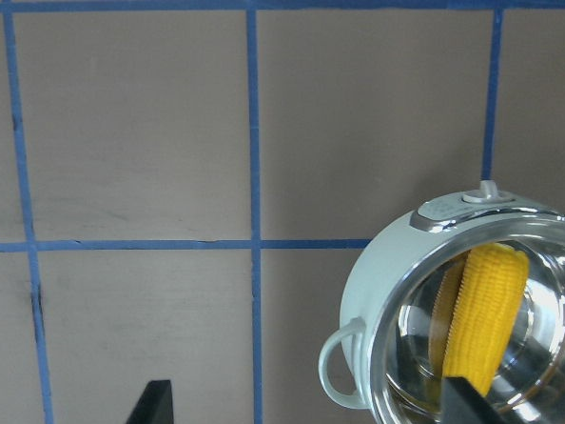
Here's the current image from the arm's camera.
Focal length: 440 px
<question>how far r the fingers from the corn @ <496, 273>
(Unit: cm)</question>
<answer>That's about 28 cm.</answer>
